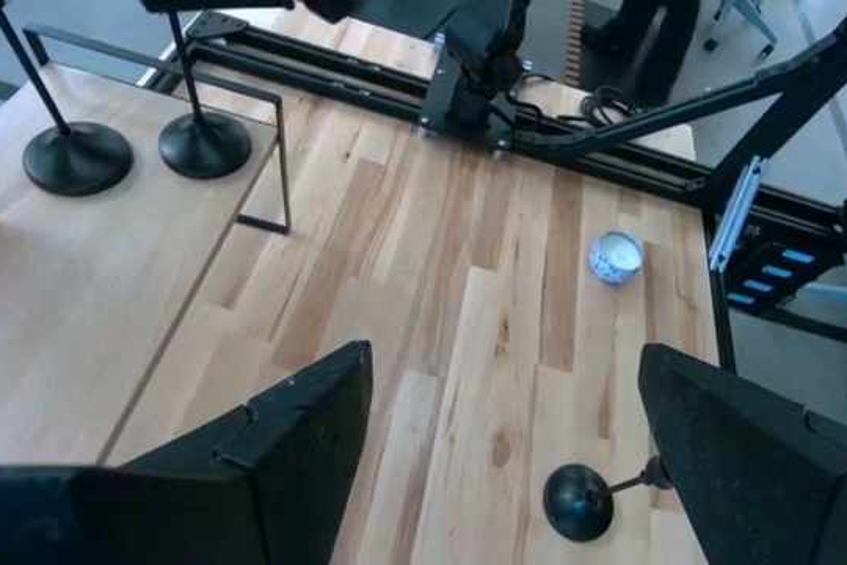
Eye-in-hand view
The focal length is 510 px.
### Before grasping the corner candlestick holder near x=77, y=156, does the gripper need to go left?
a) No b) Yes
b

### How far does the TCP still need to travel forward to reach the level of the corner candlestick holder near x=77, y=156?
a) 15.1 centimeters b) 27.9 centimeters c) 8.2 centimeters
b

